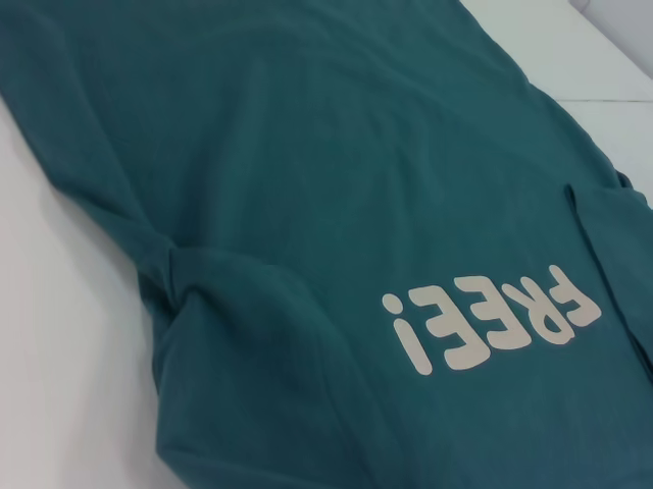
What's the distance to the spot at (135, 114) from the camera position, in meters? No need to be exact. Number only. 0.37
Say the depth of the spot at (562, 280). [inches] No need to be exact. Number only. 17
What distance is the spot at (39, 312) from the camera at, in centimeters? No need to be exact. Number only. 27
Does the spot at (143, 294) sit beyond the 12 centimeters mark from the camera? Yes.
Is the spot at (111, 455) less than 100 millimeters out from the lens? No.
